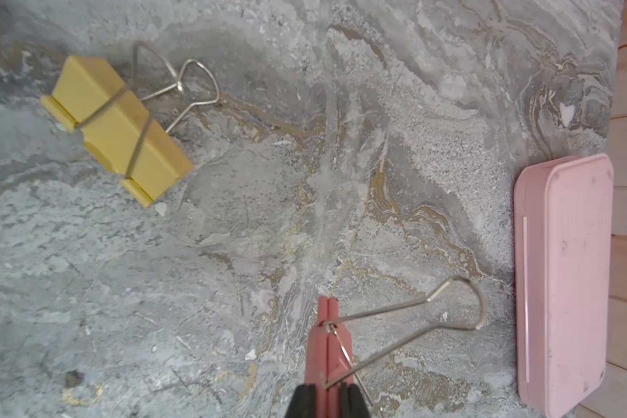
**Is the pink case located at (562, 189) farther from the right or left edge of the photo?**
Left.

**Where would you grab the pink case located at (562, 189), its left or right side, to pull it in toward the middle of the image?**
Left.

